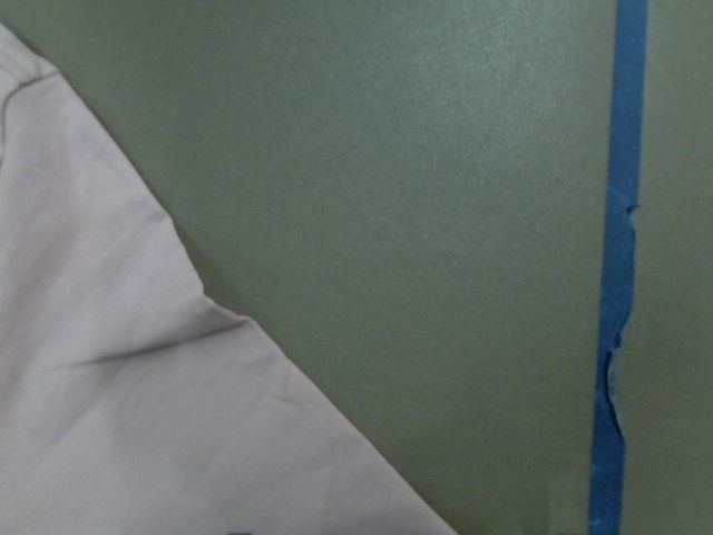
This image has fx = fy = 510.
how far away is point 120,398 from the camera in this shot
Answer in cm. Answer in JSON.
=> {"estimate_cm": 16.3}
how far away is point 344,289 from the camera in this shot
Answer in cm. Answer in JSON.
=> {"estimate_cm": 16.3}
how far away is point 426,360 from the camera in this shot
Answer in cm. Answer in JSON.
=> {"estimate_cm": 16.0}
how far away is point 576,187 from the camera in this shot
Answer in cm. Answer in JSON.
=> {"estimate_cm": 16.2}
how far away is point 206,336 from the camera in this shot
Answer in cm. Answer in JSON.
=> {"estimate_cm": 16.3}
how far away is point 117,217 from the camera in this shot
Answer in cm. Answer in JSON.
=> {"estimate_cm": 16.7}
